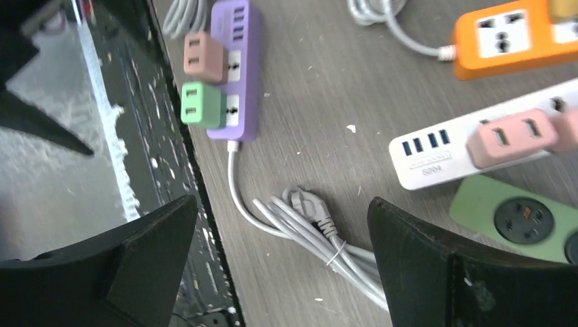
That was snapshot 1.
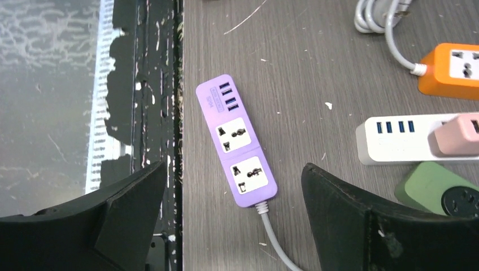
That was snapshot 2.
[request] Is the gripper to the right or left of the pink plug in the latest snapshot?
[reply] left
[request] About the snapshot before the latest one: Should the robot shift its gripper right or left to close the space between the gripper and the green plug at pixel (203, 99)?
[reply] left
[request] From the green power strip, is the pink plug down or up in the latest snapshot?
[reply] up
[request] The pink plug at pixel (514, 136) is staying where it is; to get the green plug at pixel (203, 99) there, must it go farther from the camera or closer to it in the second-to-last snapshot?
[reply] closer
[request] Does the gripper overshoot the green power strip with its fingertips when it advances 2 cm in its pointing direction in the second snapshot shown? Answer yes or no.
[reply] no
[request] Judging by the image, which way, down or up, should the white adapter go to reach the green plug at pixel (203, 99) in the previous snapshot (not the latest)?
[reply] up
